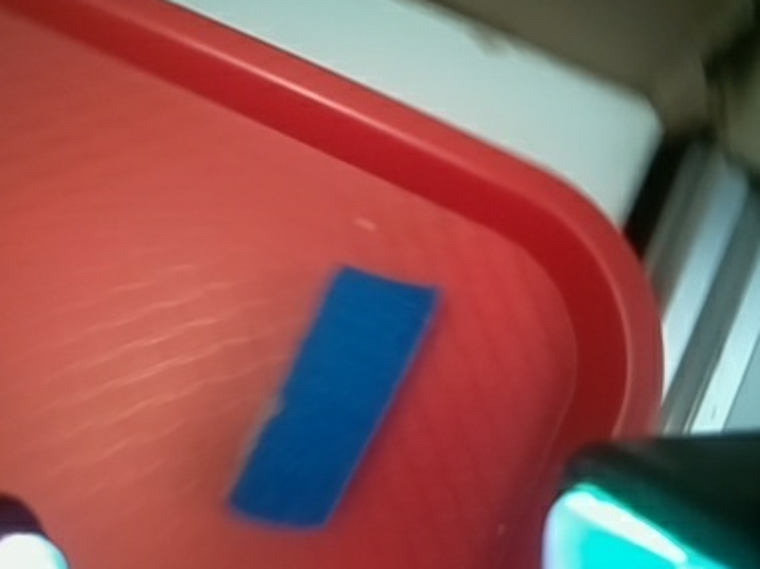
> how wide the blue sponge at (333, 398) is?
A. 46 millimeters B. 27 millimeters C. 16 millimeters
B
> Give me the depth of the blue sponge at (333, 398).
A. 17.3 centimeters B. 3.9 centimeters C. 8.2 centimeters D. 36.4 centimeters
A
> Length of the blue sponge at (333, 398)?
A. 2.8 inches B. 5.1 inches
A
